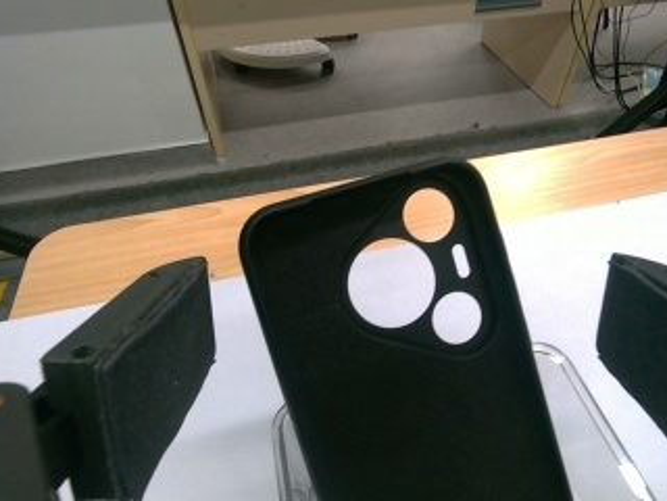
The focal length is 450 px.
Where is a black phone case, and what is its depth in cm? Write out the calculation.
Position in the image: (417, 410)
Opposite edges: (281, 389), (525, 322)
Apparent size = √((525 − 281)² + (389 − 322)²) = 253 px
Physical size ≈ 7.9 cm
Distance from the camera = focal length × physical size / apparent size = 450 × 7.9 / 253 = 14.1 cm
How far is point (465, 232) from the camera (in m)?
0.148
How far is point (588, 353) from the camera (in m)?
0.237
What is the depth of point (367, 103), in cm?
161.7
